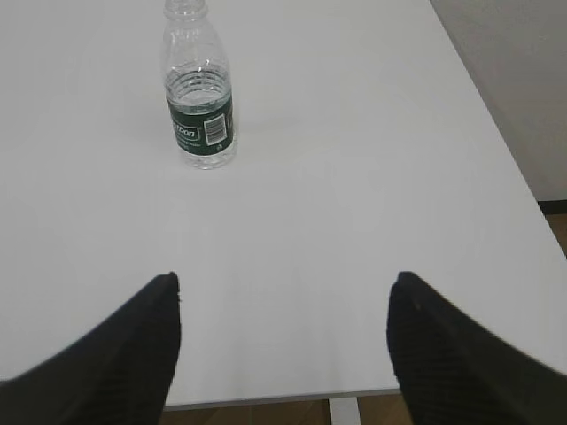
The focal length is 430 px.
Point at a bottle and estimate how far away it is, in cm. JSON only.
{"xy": [200, 93], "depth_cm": 38.0}
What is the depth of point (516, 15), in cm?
73.0
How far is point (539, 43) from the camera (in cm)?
77.4
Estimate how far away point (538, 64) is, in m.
0.809
